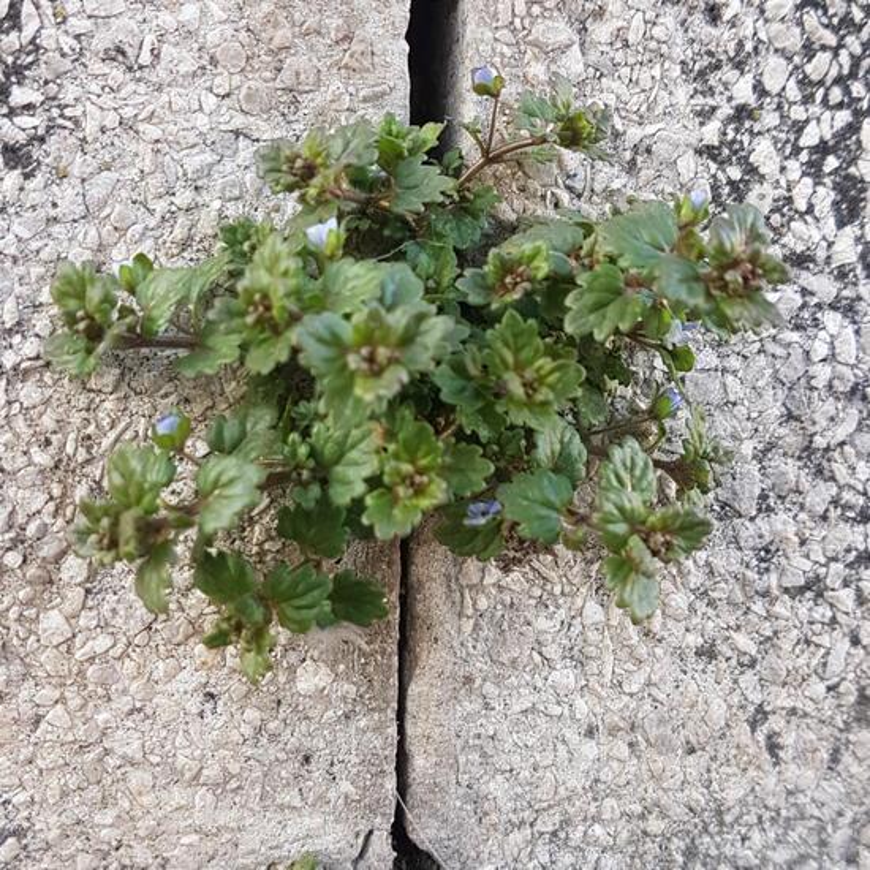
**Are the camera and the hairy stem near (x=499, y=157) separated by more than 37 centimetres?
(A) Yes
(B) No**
(B)

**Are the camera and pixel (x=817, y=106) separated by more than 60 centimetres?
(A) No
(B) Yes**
(A)

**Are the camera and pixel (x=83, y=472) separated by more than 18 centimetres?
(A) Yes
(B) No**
(A)

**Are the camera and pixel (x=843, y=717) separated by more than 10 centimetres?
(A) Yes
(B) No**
(A)

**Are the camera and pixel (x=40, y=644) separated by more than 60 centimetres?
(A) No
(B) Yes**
(A)

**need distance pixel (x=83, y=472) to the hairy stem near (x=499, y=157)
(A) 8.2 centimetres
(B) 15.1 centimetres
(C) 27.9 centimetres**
(A)

